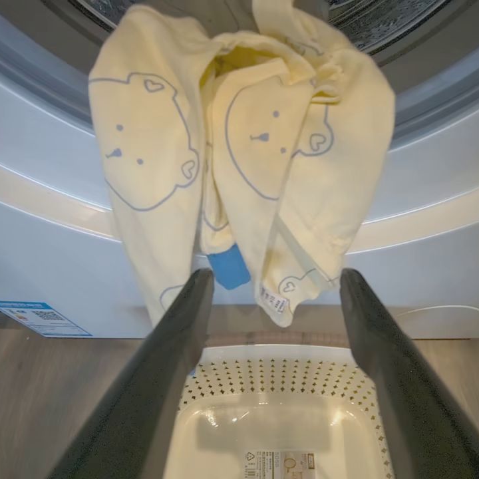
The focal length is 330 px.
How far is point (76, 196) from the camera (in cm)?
21.6
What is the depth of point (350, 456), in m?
0.370
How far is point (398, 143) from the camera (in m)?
0.184
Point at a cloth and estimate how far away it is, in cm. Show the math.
Position in the image: (243, 115)
Edges: (102, 163), (382, 163)
Apparent size = 382 - 102 = 280 px
Real size ≈ 14.5 cm
Distance = focal length × real size / apparent size = 330 × 14.5 / 280 = 17.1 cm
